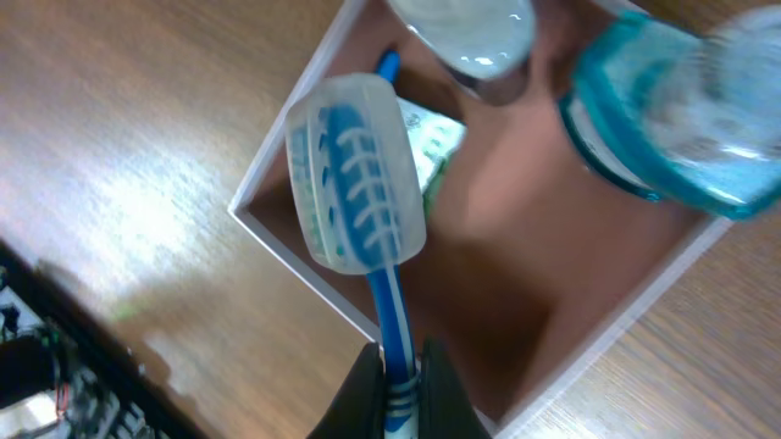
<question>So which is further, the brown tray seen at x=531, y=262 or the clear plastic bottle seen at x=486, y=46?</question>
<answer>the brown tray</answer>
